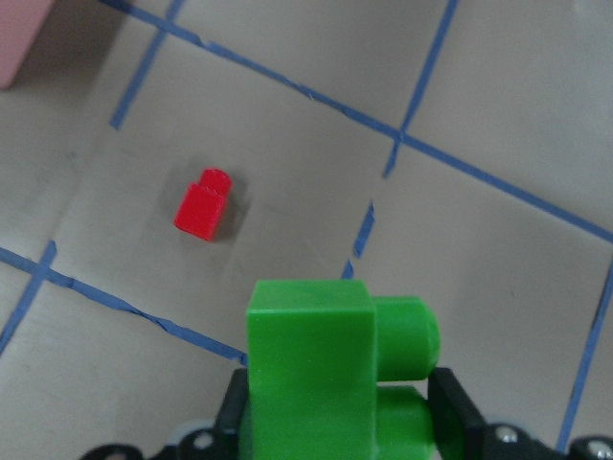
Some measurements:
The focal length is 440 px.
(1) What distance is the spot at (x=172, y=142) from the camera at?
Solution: The depth is 39.2 cm.
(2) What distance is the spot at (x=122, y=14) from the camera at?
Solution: The depth is 39.9 cm.
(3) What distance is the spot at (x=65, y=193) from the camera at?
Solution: The depth is 37.7 cm.
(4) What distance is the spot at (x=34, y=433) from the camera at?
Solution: The depth is 35.3 cm.
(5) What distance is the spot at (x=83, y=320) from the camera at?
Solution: The depth is 36.7 cm.
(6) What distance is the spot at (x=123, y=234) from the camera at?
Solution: The depth is 37.8 cm.
